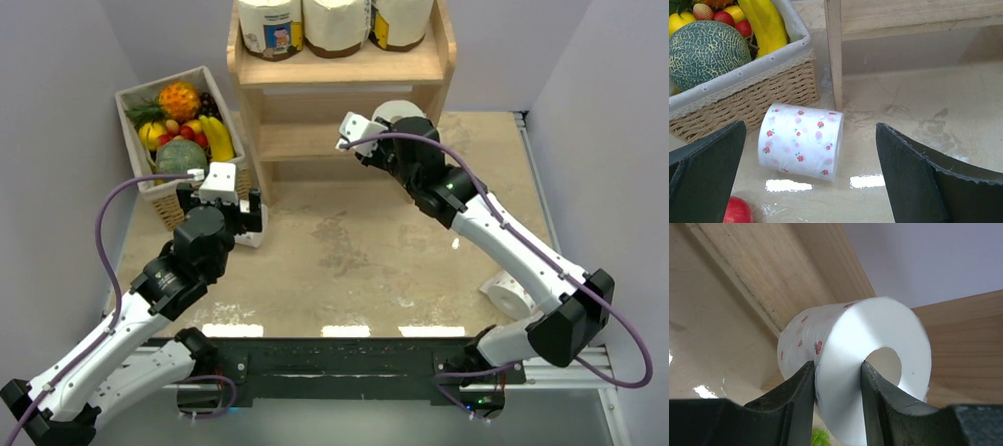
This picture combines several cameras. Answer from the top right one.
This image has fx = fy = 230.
**The red fruit at (737, 213), left of the hand or right of it? Answer in JSON.**
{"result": "left"}

